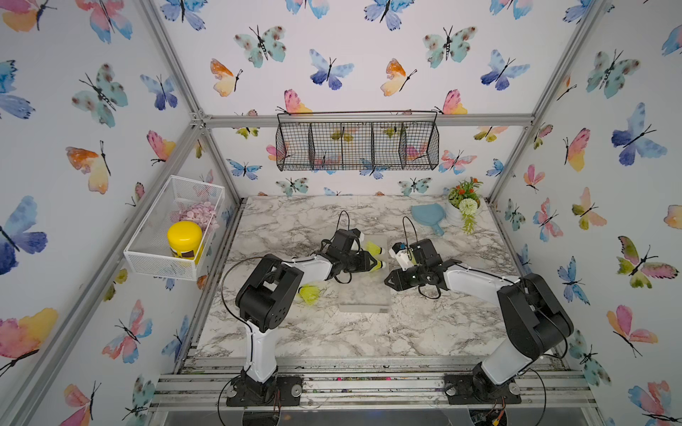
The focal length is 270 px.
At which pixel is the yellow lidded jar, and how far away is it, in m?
(185, 238), 0.641 m
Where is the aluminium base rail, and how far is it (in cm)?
(370, 382), 77.7 cm
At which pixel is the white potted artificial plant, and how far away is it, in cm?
(464, 200), 101.9 cm
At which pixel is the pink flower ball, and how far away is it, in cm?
(204, 214), 70.5 cm
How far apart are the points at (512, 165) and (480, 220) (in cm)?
25.1
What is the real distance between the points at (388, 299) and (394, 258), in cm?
16.0
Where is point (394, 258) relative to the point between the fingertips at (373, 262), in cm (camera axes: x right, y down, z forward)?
6.0, -2.7, -9.7
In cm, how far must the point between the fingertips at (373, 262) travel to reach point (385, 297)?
12.7
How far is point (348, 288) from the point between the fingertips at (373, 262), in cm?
12.7
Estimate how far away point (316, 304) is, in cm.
92.3
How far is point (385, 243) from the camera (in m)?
1.01
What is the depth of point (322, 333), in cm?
85.9
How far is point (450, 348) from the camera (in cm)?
82.8
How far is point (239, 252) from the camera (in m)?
1.06
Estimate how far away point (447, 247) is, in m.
1.08
